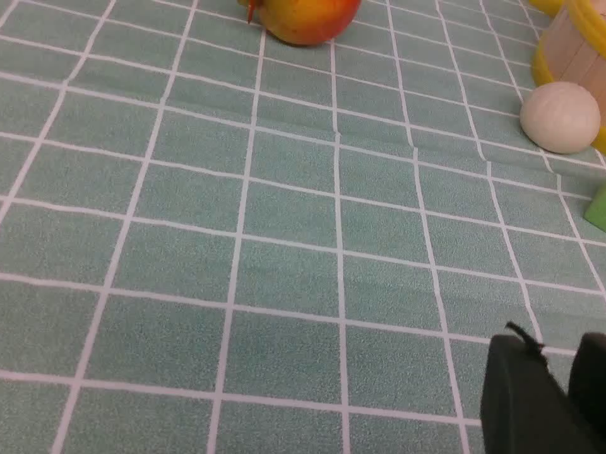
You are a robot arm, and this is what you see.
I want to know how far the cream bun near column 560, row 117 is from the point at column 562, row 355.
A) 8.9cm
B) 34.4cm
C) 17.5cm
C) 17.5cm
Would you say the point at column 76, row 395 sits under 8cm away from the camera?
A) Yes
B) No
B) No
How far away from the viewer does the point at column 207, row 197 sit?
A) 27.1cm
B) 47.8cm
A) 27.1cm
